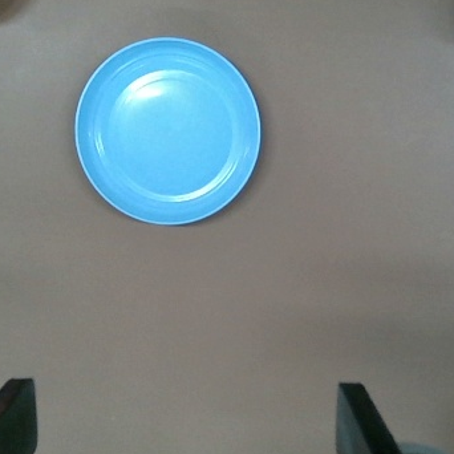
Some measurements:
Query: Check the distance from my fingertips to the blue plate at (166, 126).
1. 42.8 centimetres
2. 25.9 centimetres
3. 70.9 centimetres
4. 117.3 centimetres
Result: 1
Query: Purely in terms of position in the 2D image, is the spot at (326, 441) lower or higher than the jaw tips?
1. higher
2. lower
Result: 2
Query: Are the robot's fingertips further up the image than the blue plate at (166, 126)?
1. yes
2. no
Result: 2
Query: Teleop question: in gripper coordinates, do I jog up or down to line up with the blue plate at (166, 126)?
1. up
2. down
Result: 1
